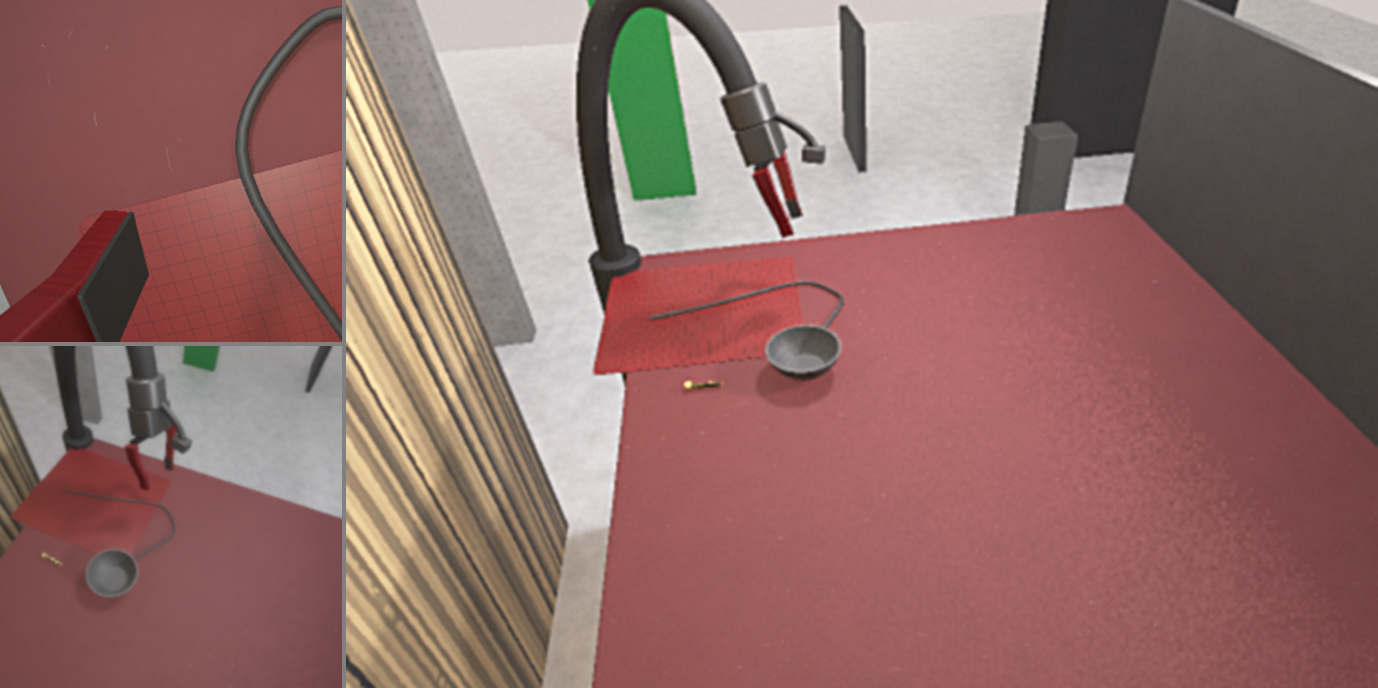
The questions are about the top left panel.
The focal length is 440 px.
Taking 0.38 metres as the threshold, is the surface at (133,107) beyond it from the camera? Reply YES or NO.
NO.
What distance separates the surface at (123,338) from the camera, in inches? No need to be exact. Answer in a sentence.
The distance between the lens and the surface at (123,338) is 10 inches.
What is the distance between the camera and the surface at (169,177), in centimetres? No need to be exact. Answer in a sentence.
Seen from the camera, the surface at (169,177) lies at a depth of 23 centimetres.
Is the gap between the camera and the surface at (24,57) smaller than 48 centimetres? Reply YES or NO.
YES.
